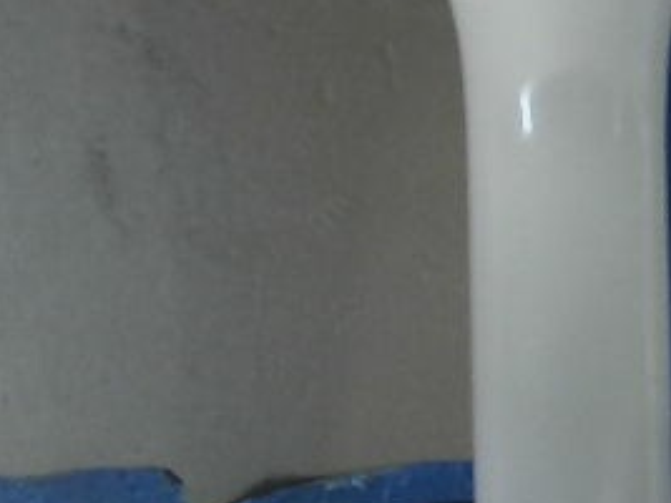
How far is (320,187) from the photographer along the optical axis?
7.65 inches

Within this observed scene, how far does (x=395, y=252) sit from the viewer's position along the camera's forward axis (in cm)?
19.7

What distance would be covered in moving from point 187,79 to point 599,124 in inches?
3.39

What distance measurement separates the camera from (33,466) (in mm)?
217

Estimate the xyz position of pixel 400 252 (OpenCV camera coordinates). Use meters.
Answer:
(0.011, 0.000, 0.197)

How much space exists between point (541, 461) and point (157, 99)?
0.09 m

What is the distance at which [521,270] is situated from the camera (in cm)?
12.7

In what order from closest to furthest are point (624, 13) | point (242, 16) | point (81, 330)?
1. point (624, 13)
2. point (242, 16)
3. point (81, 330)

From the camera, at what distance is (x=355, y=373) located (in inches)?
8.10

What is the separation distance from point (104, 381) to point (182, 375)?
1.3cm

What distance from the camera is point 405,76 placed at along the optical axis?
0.612 ft

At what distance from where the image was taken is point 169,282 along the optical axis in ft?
0.66

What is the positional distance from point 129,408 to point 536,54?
0.12 meters

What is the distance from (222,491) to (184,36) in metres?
0.08

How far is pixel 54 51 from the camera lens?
0.19 m

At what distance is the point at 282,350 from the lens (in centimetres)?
20.5

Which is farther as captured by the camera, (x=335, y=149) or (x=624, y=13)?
(x=335, y=149)

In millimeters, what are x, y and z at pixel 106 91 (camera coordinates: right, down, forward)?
(-36, -26, 192)

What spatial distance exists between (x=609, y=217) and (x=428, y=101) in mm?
69

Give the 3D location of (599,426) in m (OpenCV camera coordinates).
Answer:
(0.029, 0.019, 0.126)

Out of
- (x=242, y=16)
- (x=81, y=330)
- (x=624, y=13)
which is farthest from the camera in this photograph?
(x=81, y=330)

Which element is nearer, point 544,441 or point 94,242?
point 544,441

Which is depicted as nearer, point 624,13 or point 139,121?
point 624,13
